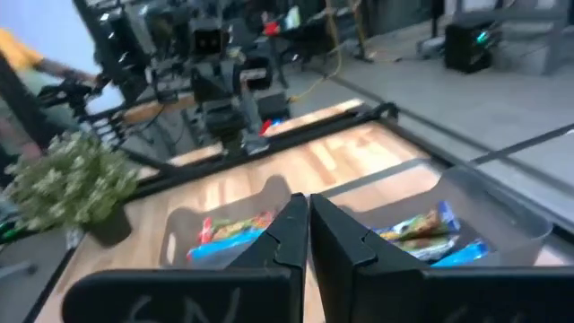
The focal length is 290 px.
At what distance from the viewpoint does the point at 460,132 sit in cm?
221.8

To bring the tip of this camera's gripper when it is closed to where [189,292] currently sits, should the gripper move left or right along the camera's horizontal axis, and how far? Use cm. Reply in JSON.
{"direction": "left", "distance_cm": 2.2}

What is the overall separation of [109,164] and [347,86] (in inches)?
142.58

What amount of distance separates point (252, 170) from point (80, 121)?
1448mm

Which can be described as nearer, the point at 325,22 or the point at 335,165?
the point at 335,165

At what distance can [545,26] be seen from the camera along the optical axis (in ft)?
9.485

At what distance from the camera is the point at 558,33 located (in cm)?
257.6

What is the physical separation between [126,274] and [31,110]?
2.390ft

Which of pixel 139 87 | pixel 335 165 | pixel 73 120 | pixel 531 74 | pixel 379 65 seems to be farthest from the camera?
pixel 379 65

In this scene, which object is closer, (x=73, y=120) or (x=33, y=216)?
(x=33, y=216)

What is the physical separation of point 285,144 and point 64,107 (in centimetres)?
151.1

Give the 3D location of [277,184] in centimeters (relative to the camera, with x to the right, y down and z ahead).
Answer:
(-1.4, 4.2, 48.6)

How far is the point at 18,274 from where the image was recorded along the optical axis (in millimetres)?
1928

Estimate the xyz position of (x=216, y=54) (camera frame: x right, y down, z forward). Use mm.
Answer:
(-108, -164, 456)

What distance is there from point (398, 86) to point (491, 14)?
1.105 meters

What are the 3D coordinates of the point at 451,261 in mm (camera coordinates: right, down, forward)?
(190, 118, 334)

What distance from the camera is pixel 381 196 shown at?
19.76 inches

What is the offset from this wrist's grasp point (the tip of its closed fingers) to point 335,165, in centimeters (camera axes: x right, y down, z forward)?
(9.5, -0.5, 51.3)

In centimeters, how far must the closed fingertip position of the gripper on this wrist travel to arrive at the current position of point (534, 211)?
31.4

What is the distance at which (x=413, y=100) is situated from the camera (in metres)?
2.960

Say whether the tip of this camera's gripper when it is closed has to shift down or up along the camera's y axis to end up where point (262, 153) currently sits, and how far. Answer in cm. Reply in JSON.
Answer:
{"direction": "up", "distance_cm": 3.2}

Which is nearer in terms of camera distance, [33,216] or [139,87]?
[33,216]

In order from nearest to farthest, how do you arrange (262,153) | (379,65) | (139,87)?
(262,153)
(139,87)
(379,65)

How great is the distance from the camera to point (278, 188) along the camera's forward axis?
49.1 centimetres

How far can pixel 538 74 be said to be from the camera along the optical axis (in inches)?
109.57

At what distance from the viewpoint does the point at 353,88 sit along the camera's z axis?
3695 mm

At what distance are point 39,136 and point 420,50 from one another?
4686 mm
